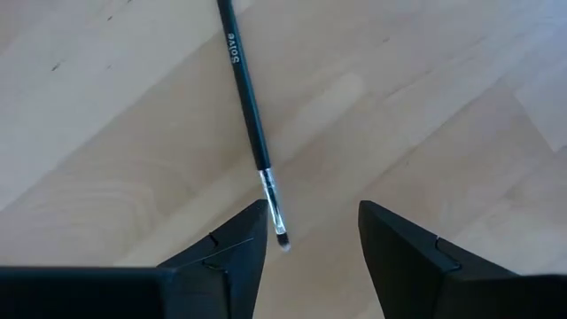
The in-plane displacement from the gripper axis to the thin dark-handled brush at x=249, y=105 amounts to 3 centimeters to the left and 4 centimeters up.
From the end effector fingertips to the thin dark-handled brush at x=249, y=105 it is 5 centimeters.
